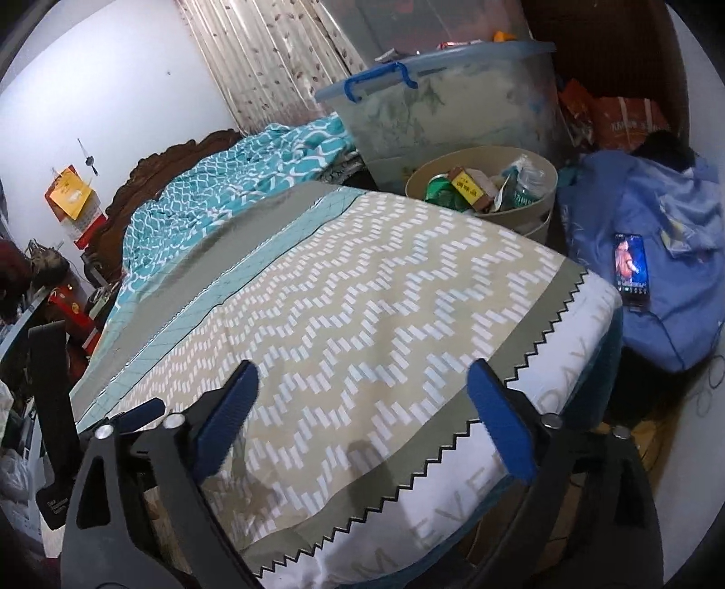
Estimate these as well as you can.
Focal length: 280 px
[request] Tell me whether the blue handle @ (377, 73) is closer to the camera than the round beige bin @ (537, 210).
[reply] no
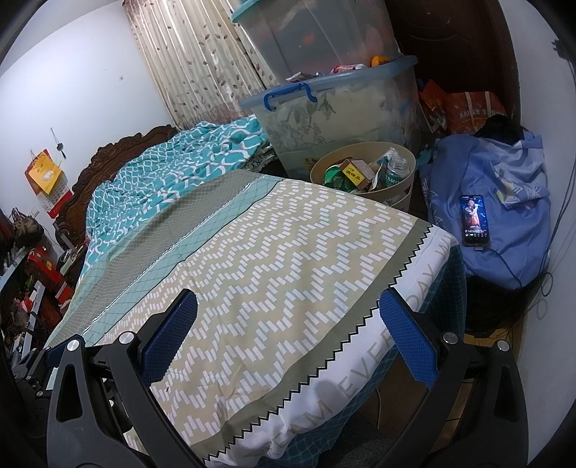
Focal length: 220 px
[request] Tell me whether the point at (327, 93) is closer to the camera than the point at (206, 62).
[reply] yes
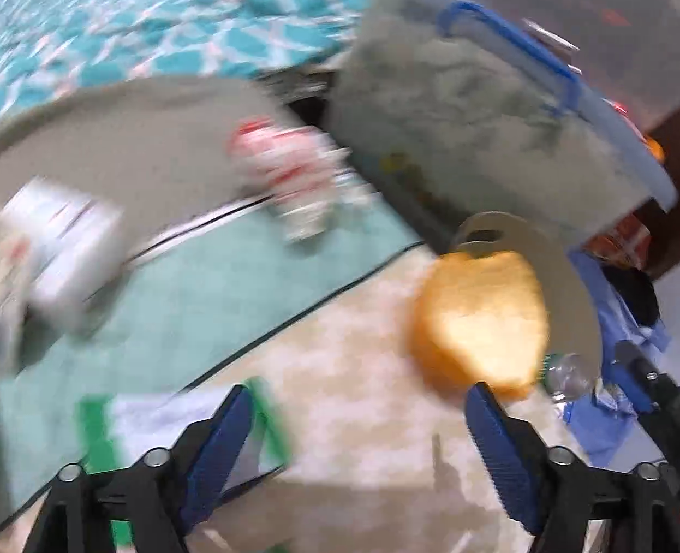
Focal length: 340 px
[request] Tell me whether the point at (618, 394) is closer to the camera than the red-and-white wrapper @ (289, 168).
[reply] no
